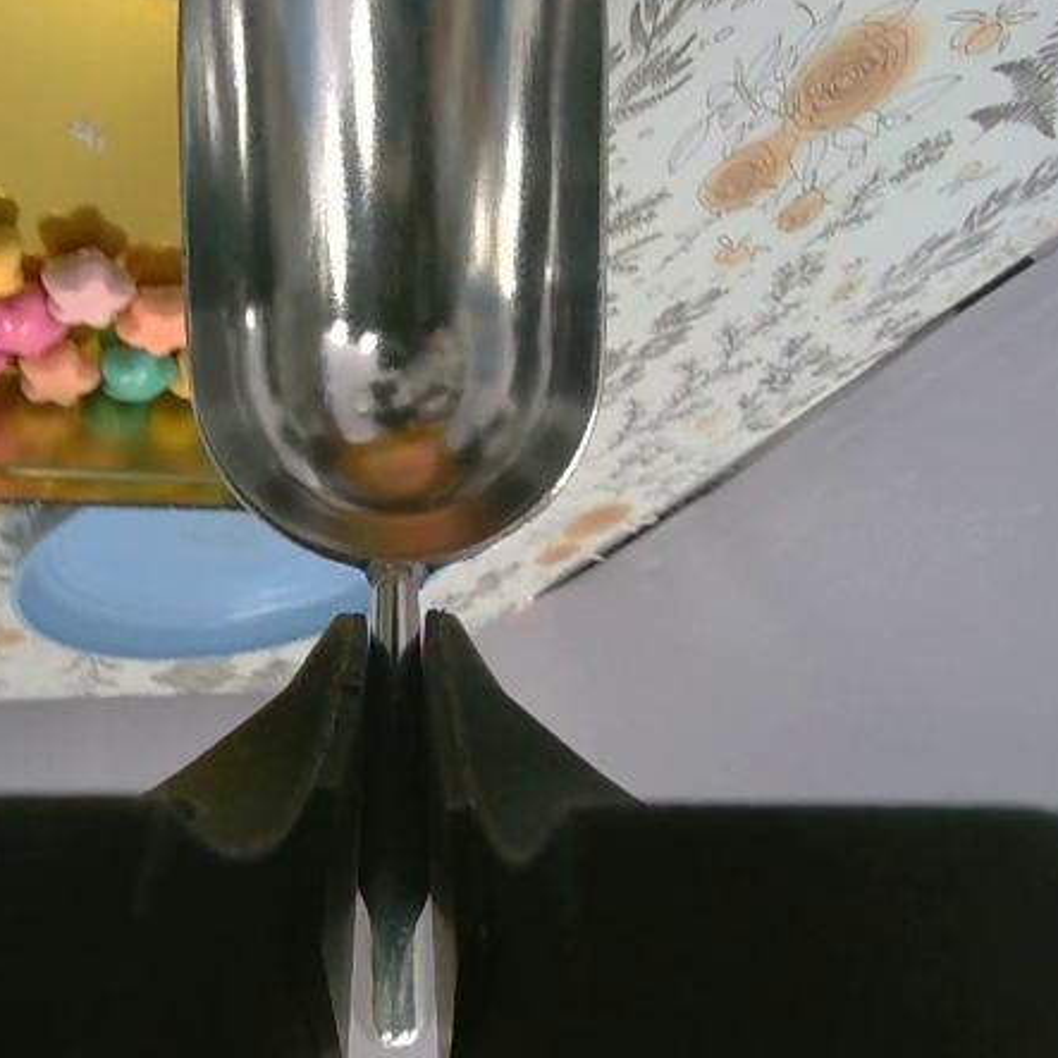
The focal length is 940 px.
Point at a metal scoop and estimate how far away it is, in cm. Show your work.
Pixel: (392, 68)
Opposite edges: (189, 305), (603, 305)
Size in pixels = 603 - 189 = 414 px
True size ~ 5.6 cm
Depth = focal length * true size / size in pixels = 940 * 5.6 / 414 = 12.7 cm
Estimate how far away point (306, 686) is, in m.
0.102
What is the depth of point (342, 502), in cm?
13.0
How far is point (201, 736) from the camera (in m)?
0.652
